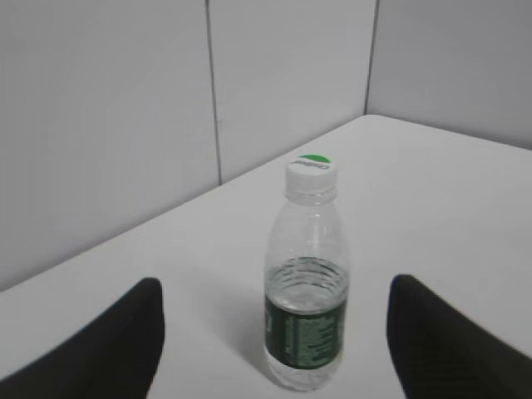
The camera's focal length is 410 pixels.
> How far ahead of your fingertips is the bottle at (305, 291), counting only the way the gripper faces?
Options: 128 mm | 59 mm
128 mm
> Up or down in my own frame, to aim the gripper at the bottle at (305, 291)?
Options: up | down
down
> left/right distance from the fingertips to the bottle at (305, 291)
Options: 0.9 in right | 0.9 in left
0.9 in right
